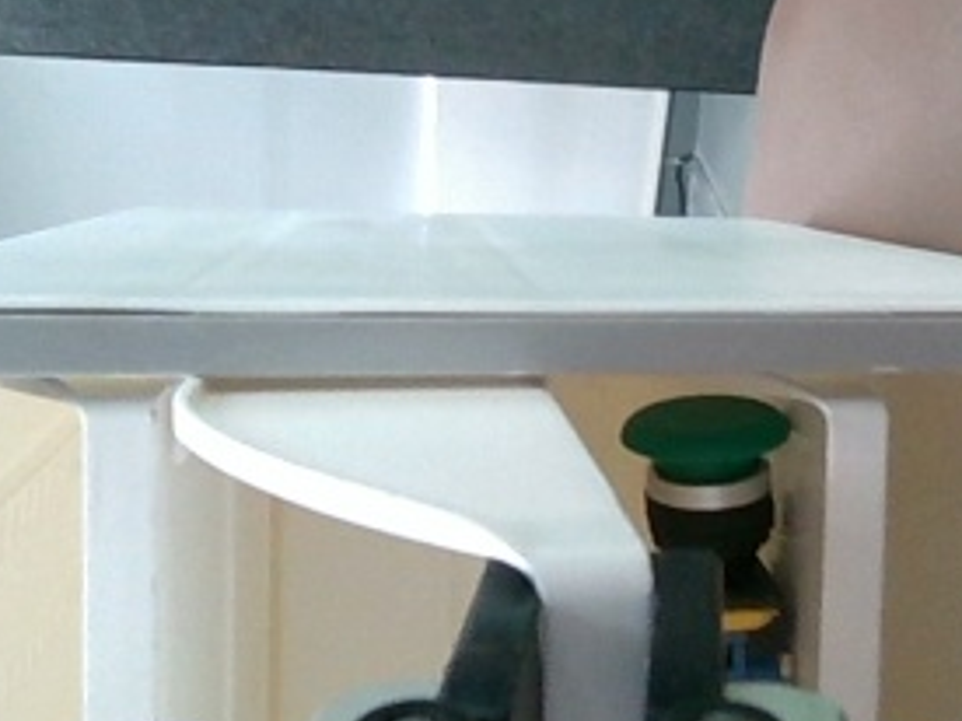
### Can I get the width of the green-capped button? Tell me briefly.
Roughly 0.020 m.

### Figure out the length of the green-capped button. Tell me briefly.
I make the green-capped button about 0.036 m.

